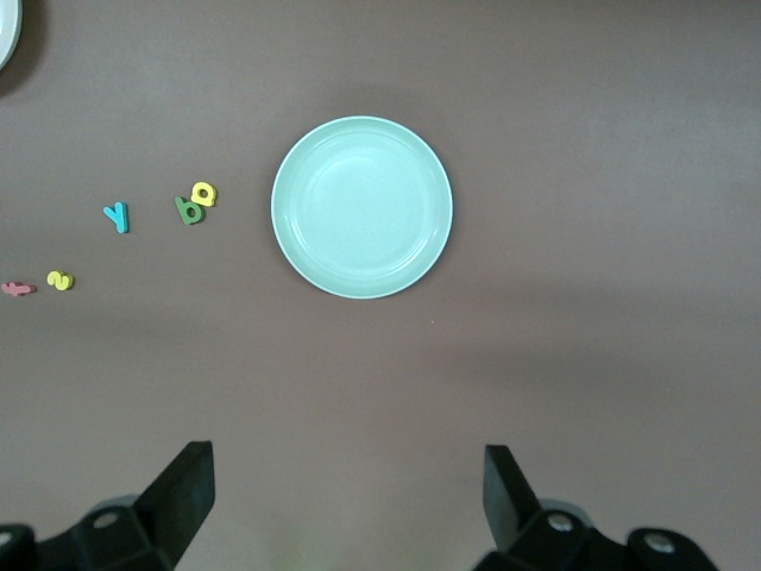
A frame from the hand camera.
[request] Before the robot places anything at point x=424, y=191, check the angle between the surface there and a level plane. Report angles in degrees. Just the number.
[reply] 15
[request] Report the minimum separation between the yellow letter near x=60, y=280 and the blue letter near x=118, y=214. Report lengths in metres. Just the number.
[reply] 0.08
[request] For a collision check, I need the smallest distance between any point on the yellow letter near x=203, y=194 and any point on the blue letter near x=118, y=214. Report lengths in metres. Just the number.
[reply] 0.08
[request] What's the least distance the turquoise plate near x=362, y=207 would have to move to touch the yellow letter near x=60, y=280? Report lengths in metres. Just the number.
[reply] 0.26
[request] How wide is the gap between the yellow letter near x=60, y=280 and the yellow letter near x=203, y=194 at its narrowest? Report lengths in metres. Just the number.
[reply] 0.18
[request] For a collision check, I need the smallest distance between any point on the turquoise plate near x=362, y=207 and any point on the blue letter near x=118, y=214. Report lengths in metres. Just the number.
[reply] 0.17
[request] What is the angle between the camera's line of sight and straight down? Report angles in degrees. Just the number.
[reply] 13
